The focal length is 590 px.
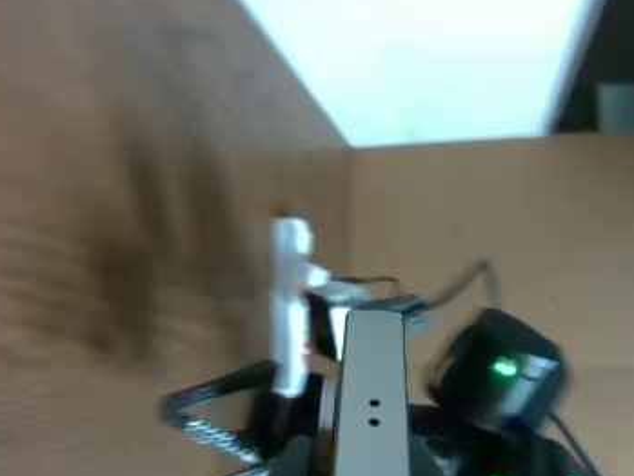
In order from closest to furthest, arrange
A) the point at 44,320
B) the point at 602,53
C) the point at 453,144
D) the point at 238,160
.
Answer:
1. the point at 44,320
2. the point at 238,160
3. the point at 602,53
4. the point at 453,144

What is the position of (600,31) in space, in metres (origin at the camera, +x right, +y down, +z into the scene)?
(0.400, -0.291, 0.812)

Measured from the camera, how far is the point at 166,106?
47.4 centimetres

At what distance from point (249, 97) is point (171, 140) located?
0.619 ft

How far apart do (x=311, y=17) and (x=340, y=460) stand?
2.158 ft

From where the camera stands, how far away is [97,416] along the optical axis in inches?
14.81

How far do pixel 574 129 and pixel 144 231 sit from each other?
33.30 inches

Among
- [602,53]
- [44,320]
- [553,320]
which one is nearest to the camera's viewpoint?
[44,320]

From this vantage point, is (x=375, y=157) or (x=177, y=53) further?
(x=375, y=157)

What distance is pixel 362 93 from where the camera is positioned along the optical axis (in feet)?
2.898

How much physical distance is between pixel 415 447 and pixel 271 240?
2.041 ft

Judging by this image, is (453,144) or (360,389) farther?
(453,144)

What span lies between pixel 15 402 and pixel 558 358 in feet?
1.006

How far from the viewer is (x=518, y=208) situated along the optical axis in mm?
1035

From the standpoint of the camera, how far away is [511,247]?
1029 millimetres

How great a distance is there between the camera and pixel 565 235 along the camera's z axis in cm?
100.0

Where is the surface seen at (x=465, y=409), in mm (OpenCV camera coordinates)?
(91, 104, 349)

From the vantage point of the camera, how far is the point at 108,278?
0.392 m

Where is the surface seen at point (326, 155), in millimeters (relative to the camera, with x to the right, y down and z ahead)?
(17, -134, 969)

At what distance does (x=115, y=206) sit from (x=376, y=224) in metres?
0.758

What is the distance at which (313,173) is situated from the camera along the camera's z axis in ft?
2.926

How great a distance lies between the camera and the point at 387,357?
0.252 feet

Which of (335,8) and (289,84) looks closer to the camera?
(335,8)
